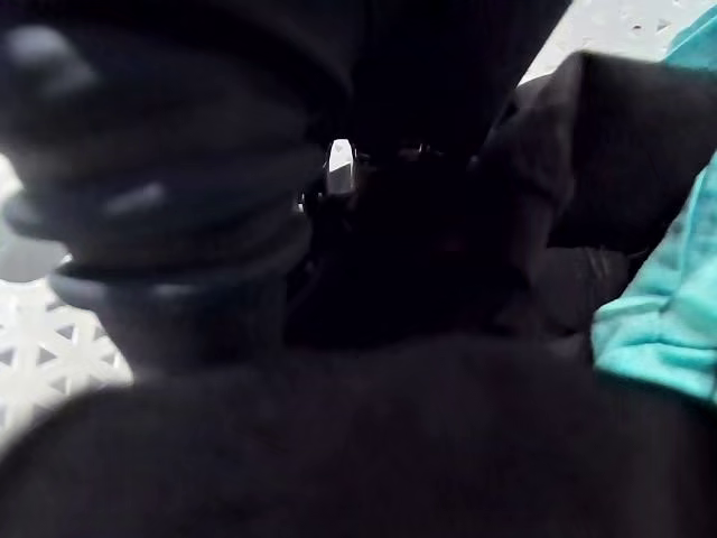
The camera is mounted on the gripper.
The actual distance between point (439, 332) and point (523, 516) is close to 5.8 cm.
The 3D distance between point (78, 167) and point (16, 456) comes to 6.3 cm.
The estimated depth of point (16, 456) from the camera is 3.9 cm.
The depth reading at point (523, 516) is 5.1 cm.
